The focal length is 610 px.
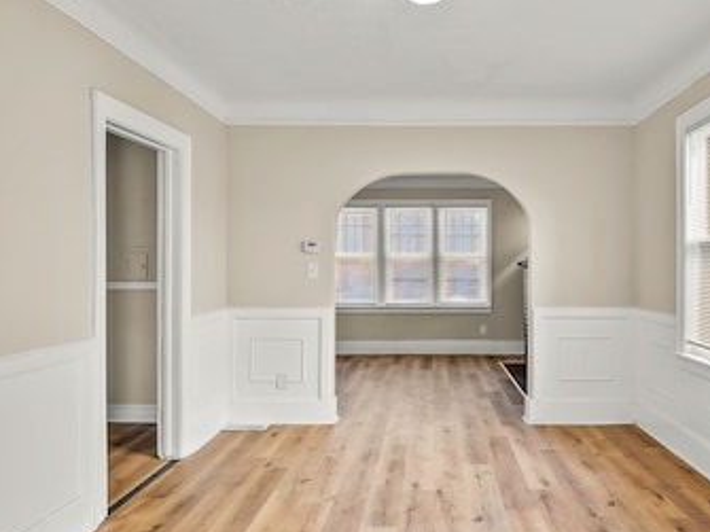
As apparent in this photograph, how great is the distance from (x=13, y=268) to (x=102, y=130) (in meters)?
0.91

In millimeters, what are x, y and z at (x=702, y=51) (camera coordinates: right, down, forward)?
(2118, -1305, 3399)

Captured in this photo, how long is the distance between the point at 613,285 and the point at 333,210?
93.7 inches

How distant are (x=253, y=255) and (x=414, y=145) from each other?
160cm

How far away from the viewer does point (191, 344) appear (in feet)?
14.4

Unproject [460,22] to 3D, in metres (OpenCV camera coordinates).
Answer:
(0.58, -1.30, 3.14)

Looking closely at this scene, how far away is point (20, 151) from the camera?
8.69ft

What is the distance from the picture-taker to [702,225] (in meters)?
3.61

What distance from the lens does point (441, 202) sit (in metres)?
8.44

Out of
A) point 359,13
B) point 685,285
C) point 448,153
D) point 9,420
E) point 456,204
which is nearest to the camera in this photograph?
point 9,420

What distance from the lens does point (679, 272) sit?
12.5 feet

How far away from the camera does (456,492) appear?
341 cm

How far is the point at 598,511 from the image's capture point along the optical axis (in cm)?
304

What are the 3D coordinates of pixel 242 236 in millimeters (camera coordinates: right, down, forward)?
(-879, -252, 5132)

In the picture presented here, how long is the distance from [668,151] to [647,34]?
1134 mm

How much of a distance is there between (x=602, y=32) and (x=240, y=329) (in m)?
3.49

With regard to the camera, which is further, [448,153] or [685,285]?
[448,153]

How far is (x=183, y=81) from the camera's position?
4225mm

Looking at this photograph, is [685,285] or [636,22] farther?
[685,285]

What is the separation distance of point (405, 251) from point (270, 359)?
12.9ft

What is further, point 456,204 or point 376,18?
point 456,204

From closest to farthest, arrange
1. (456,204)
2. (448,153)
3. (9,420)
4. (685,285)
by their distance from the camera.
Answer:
(9,420) → (685,285) → (448,153) → (456,204)

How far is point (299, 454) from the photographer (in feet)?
13.9
